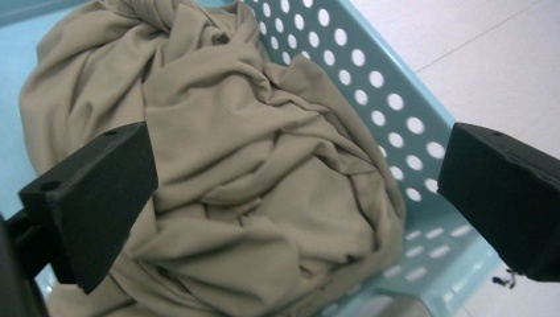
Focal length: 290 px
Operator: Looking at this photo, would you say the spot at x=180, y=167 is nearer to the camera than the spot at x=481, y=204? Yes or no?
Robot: No.
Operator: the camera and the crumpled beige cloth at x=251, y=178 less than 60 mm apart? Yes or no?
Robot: No.
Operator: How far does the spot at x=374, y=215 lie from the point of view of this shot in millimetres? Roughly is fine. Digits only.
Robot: 143
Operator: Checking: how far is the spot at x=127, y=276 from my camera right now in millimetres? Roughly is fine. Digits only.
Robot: 130
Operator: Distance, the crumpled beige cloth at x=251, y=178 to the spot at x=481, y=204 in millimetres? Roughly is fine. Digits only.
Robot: 86
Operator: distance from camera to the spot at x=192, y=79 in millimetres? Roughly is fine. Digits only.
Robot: 145
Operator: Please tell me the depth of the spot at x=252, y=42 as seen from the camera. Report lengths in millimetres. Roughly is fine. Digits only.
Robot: 180
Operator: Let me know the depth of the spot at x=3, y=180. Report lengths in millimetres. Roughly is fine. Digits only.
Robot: 158
